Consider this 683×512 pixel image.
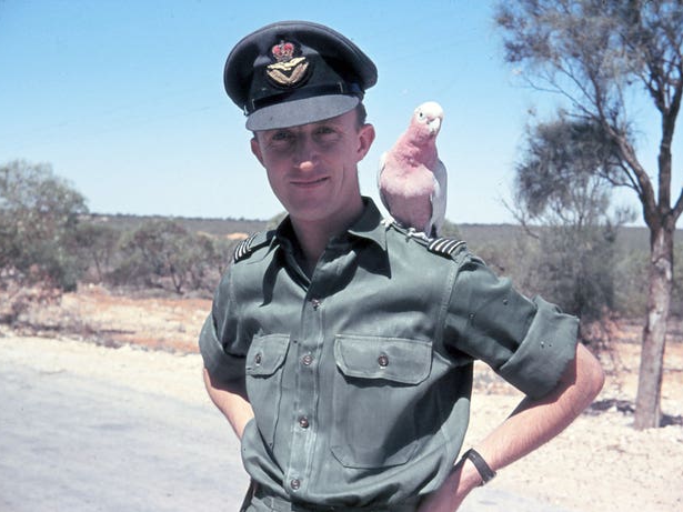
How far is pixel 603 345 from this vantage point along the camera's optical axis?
12288 millimetres

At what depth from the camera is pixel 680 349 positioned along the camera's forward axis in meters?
17.7

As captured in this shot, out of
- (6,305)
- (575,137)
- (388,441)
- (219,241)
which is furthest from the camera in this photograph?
(219,241)

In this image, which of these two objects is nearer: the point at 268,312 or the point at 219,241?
the point at 268,312

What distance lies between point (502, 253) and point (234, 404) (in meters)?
14.1

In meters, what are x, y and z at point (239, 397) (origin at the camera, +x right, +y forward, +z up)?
(-0.27, 2.05, -0.38)

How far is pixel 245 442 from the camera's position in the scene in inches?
71.5

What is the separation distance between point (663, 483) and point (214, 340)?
5511 millimetres

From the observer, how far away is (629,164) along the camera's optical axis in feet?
29.4

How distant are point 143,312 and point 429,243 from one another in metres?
19.9

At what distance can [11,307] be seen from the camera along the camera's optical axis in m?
15.4

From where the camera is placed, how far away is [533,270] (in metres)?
12.3

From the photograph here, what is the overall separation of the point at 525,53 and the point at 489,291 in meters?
8.05

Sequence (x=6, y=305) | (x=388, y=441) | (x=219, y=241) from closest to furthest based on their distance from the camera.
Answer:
(x=388, y=441) < (x=6, y=305) < (x=219, y=241)

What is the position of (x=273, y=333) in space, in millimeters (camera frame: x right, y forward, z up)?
(-156, 1769, -179)

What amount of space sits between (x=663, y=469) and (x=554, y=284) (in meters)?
5.52

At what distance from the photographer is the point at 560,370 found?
160 centimetres

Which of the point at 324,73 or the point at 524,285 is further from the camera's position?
the point at 524,285

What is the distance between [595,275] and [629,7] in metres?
4.70

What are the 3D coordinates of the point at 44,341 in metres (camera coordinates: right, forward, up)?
(-4.76, 12.35, -1.37)

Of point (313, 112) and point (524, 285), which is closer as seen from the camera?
point (313, 112)

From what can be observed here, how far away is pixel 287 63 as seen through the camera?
5.61 ft

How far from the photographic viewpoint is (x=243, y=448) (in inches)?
71.5
